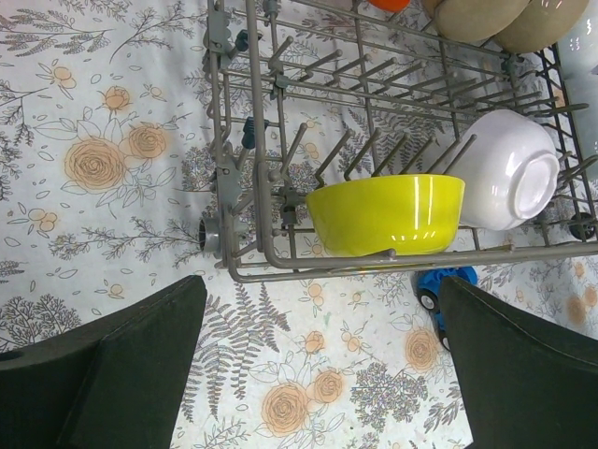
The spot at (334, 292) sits 36.0 cm from the camera.
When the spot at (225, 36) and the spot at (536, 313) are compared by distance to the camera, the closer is the spot at (225, 36).
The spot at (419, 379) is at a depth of 37.7 cm.
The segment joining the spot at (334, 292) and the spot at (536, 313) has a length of 27.5 cm.
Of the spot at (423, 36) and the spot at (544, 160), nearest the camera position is the spot at (544, 160).
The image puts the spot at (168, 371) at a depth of 11.6 cm.
